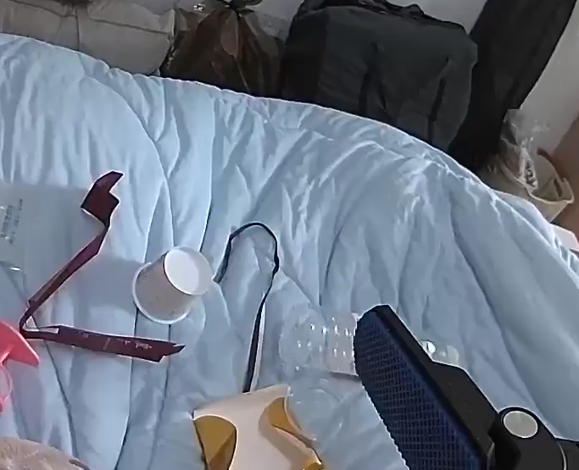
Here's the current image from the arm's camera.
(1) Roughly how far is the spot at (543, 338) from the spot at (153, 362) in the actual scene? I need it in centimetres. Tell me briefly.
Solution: 45.7 centimeters
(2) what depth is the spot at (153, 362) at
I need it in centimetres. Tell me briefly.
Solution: Roughly 45.8 centimeters.
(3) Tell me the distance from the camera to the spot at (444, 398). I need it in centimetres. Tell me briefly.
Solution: 9.3 centimeters, roughly.
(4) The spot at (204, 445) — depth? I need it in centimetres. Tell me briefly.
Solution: It's roughly 43.3 centimeters from the lens.
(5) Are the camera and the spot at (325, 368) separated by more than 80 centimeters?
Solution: Nope
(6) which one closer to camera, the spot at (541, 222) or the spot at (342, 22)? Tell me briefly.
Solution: The spot at (541, 222) is nearer.
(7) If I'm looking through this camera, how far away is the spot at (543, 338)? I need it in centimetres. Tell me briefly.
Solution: Estimated at 58.3 centimeters.
